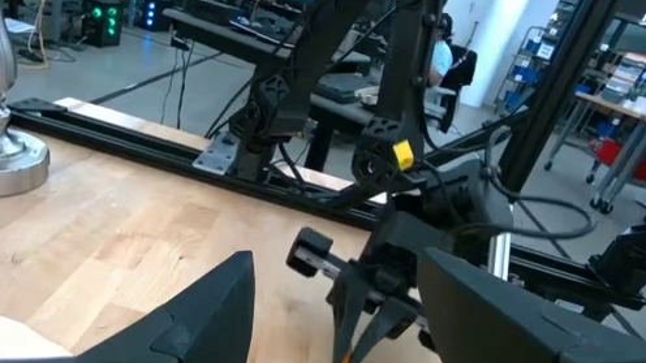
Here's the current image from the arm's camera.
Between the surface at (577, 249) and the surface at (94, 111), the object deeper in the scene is the surface at (577, 249).
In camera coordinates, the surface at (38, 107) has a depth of 62.9cm.
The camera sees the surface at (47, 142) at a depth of 58.5cm.
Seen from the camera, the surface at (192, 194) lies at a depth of 57.7cm.
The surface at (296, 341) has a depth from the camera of 39.0cm.
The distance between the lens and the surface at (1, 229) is 39.8cm.
